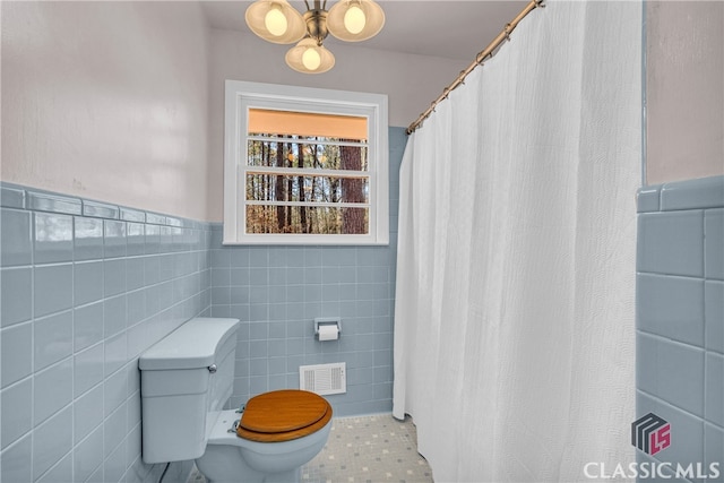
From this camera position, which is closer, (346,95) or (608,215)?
(608,215)

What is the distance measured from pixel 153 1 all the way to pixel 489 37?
1905 millimetres

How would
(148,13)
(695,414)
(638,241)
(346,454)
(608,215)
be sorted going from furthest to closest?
(346,454) → (148,13) → (608,215) → (638,241) → (695,414)

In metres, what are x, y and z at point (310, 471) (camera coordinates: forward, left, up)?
(1.73, 0.26, -1.15)

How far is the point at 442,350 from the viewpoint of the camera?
156 cm

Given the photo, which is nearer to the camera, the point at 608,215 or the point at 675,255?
the point at 675,255

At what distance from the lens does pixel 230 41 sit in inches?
83.8

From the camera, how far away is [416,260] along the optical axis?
6.68 feet

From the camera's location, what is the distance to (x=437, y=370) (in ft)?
5.36

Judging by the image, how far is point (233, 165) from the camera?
215 cm

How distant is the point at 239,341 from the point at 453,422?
52.2 inches

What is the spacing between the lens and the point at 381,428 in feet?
6.95

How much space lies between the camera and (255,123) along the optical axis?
2.26 m

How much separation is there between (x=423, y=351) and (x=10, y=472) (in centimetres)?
158

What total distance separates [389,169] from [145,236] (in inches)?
61.7

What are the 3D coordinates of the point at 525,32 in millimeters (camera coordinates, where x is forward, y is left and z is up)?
(1029, -490, 628)

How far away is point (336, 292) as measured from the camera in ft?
7.34

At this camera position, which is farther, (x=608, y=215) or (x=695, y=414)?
(x=608, y=215)

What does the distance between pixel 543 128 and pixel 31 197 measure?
1.20 metres

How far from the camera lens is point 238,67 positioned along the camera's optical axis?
2.14 metres

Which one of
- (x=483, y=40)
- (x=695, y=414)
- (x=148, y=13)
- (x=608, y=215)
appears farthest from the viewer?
(x=483, y=40)

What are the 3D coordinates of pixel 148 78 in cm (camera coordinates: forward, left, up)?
(123, 76, 58)

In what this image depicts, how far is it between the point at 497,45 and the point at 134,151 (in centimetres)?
129
